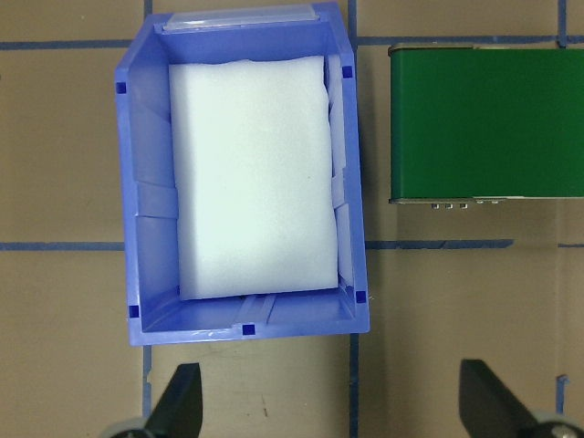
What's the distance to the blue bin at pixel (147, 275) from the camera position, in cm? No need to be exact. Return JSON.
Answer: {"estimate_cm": 37}
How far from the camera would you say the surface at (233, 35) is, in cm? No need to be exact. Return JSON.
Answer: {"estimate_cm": 43}
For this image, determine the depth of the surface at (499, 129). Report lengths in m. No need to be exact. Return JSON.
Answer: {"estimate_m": 0.42}
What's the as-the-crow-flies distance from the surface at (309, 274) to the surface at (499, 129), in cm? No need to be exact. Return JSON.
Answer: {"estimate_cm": 24}
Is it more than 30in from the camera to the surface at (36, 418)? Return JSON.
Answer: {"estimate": false}
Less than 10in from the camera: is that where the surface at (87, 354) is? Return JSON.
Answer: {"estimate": false}
